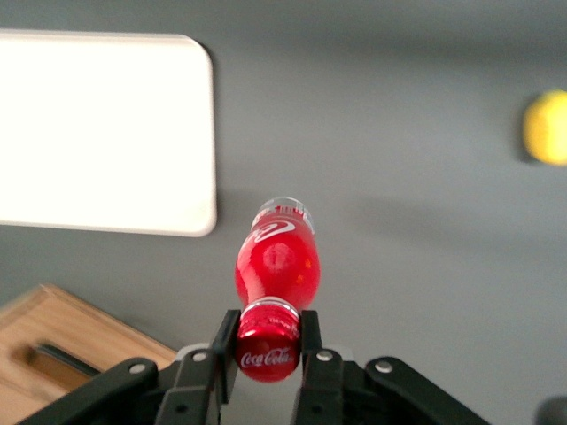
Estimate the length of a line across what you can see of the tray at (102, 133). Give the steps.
Physical size ≈ 27.5 cm
Opposite edges: (105, 230), (111, 34)
Apparent size = sqrt((111 - 105)^2 + (230 - 34)^2) = 196 px
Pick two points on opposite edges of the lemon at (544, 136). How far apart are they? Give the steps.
Physical size ≈ 8.8 cm
Opposite edges: (544, 93), (544, 162)
Apparent size = 162 - 93 = 69 px
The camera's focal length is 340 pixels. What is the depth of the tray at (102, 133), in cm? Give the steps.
Distance from the camera = focal length * physical size / apparent size = 340 * 27.5 / 196 = 47.7 cm
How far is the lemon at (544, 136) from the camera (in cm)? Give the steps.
Distance from the camera = focal length * physical size / apparent size = 340 * 8.8 / 69 = 43.4 cm
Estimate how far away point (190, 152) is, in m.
0.473
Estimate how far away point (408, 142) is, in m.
0.453
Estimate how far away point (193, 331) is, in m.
0.568
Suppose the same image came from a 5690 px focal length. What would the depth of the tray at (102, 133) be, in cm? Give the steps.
Distance from the camera = focal length * physical size / apparent size = 5690 * 27.5 / 196 = 798.3 cm
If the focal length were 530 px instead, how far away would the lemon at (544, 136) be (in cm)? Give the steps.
Distance from the camera = focal length * physical size / apparent size = 530 * 8.8 / 69 = 67.6 cm
